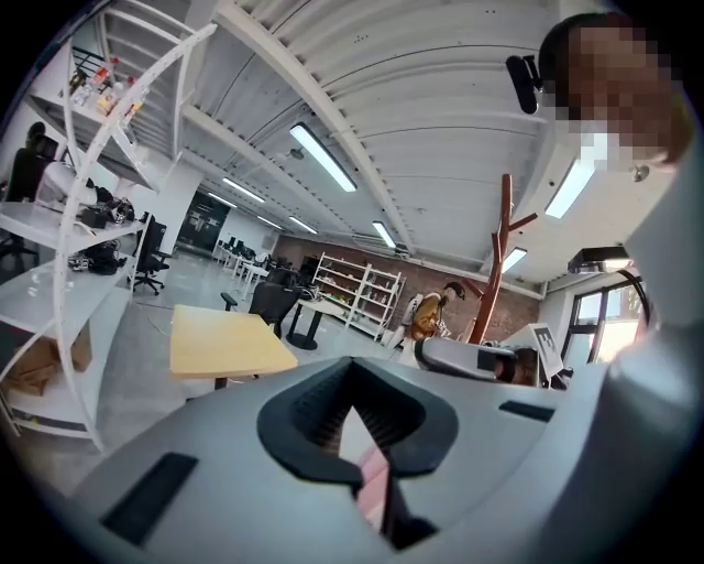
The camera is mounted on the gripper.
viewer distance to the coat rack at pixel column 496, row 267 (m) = 0.38
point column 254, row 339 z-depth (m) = 0.89
